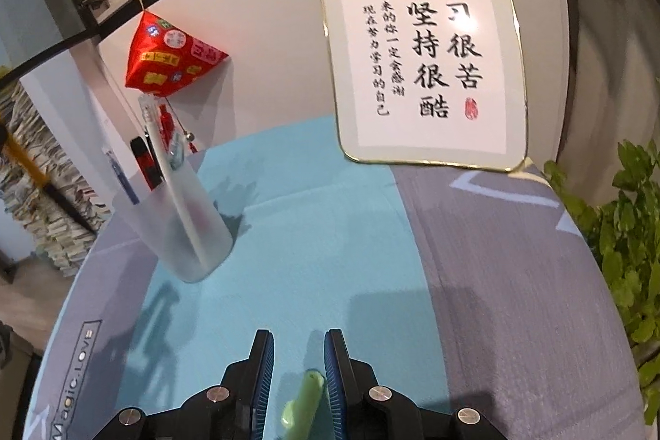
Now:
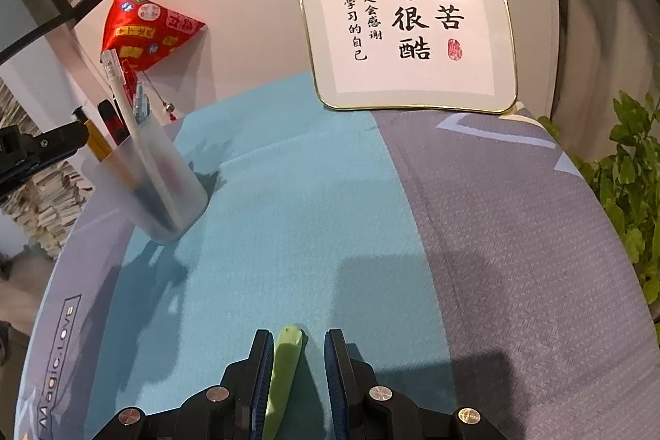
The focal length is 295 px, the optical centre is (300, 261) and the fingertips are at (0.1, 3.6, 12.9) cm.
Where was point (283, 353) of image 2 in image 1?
[306, 392]
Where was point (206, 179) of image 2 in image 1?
[230, 222]
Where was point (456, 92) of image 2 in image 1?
[470, 151]
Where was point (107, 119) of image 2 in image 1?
[138, 155]
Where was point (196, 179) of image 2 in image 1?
[221, 221]
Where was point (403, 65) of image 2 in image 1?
[423, 122]
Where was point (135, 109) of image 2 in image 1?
[171, 155]
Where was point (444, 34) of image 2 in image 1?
[463, 93]
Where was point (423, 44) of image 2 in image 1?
[442, 102]
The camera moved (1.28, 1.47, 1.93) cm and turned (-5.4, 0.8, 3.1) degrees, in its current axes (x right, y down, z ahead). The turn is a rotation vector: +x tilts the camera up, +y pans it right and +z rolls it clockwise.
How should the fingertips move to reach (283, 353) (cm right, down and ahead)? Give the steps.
Same point in image 1: (306, 392)
Lens distortion: small
Corrected for the turn = (306, 392) rotated by (5.4, -0.8, -3.1) degrees = (308, 360)
Disparity in x = 308 − 283 = 25 px
Pixels from centre = 308 − 300 = 8 px
Depth = (focal length × move right − pixels from centre × move ahead) / disparity = (295 × 1.28 − 8 × 1.93) / 25 = (377.6 − 15.44) / 25 = 362.16 / 25 = 14.5 cm
Right of the camera ≈ -0.8 cm
Down from the camera ≈ 4.7 cm
Offset = (right, down, depth) − fingertips = (-0.8, 4.7, 14.5) − (0.1, 3.6, 12.9) = (-0.9, 1.1, 1.6) cm
Between the fingers? maybe
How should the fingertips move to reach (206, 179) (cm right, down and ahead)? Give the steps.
Same point in image 1: (230, 222)
Lens distortion: too large to triangulate
Estimated depth ≈ 26.8 cm
Right of the camera ≈ -9.2 cm
Down from the camera ≈ -8.0 cm
Offset = (right, down, depth) − fingertips = (-9.2, -8.0, 26.8) − (0.1, 3.6, 12.9) = (-9.3, -11.6, 13.9) cm
Between the fingers? no
